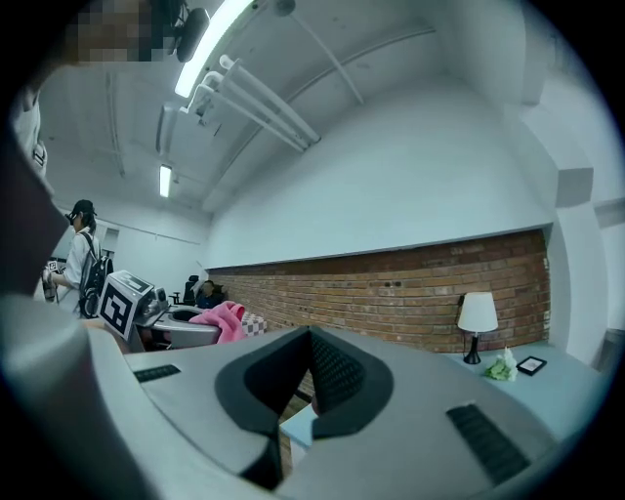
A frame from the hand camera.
**Can you measure the point at (309, 148) to the point at (385, 146), in m? Just the number.**
0.91

**Report the depth value at the point at (385, 146). Report lengths in m. Just the number.**
0.93

**Please tell me the depth of the point at (252, 229) as seen from the camera. Report lengths in m. Just the number.**
1.92

**Estimate how far from the lens the point at (339, 229) is. Report lengths in m. Just the number.**
1.06

**please estimate depth for the point at (309, 148)
Report lengths in m. Just the number.**
1.51

